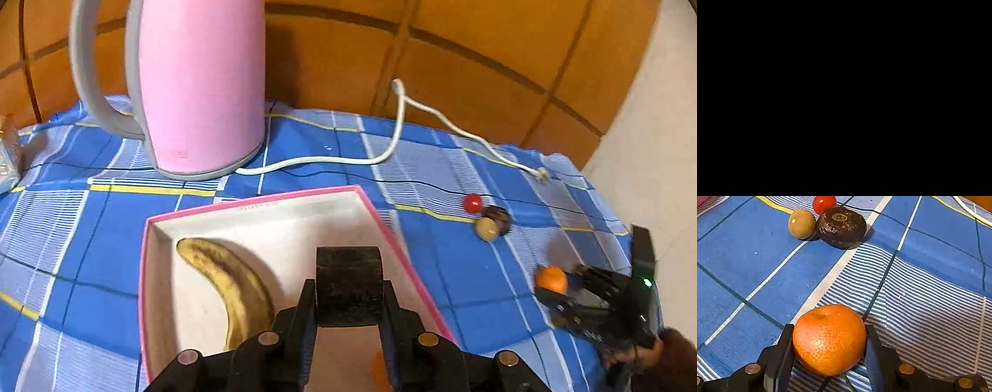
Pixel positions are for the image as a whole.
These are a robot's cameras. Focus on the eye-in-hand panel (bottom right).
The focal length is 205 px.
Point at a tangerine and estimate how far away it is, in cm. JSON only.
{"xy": [828, 339], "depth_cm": 9.5}
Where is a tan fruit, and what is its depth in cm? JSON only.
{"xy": [802, 223], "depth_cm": 17.3}
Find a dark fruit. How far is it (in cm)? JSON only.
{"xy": [842, 226], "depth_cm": 16.9}
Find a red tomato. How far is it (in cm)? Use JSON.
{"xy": [824, 202], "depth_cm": 19.6}
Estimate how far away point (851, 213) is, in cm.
17.9
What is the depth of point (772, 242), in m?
0.18
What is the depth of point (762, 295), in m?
0.14
